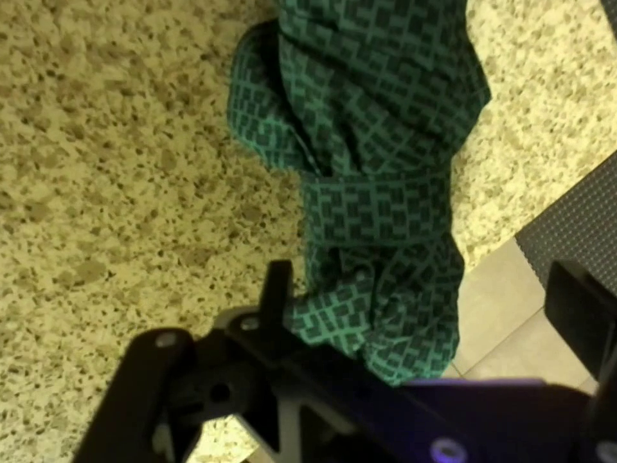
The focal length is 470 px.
The range from the camera to the point at (x=594, y=434) is 7 cm.
The range from the camera to the point at (x=570, y=248) is 131 cm.
The range from the camera to the patterned umbrella seen at (x=379, y=208) is 15 cm.
The range from the camera to the point at (x=502, y=50) is 21 cm.
The range from the camera to the point at (x=572, y=65) is 22 cm.
The range from the camera to the point at (x=396, y=232) is 16 cm.
The distance from the camera to the point at (x=171, y=170) comes out to 19 cm.
The depth of the point at (x=78, y=35) is 17 cm.
